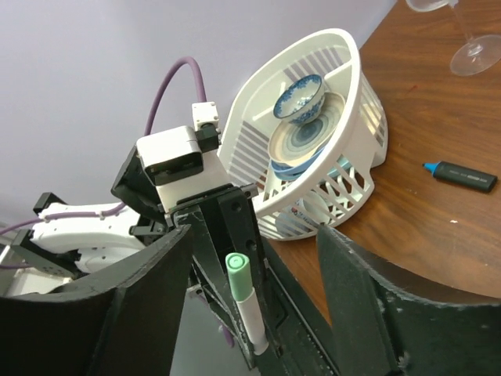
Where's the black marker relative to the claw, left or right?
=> Right
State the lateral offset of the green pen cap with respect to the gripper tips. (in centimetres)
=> 0.8 cm to the left
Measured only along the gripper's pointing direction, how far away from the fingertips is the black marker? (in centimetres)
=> 18.3 cm
